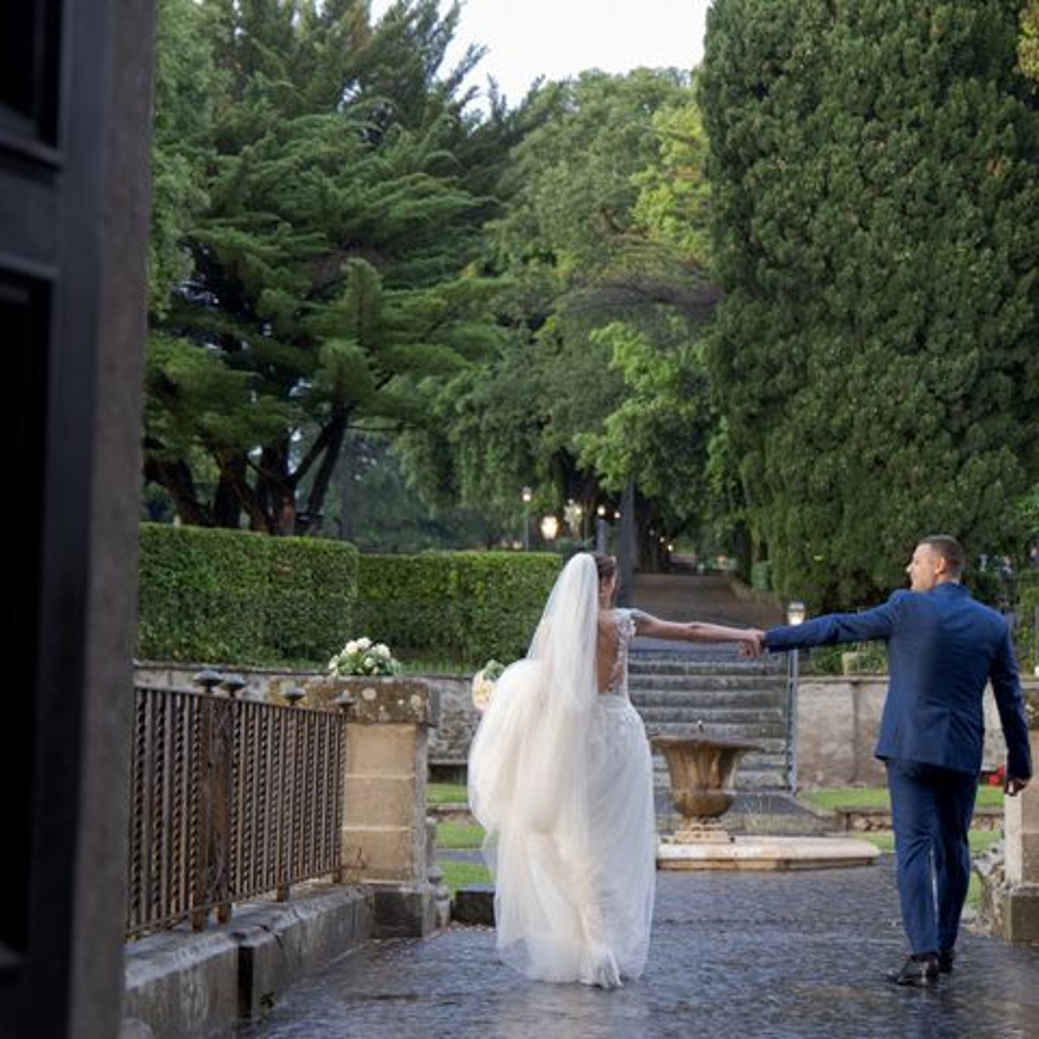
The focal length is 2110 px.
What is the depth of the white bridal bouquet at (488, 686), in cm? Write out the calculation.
Edges: (495, 660), (474, 708)
Actual size ≈ 37.5 cm
Apparent size = √((495 - 474)² + (708 - 660)²) = 52 px
Depth = focal length · actual size / apparent size = 2110 · 37.5 / 52 = 1521.6 cm
